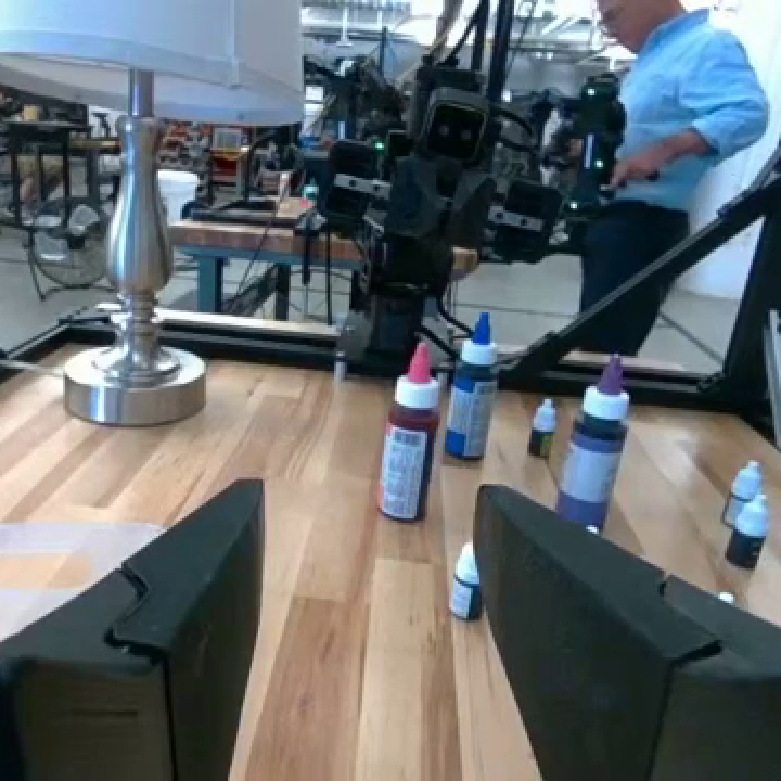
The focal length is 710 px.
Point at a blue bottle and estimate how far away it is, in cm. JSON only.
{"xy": [476, 376], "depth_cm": 55.9}
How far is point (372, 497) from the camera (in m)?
0.52
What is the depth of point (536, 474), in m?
0.58
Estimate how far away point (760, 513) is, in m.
0.46
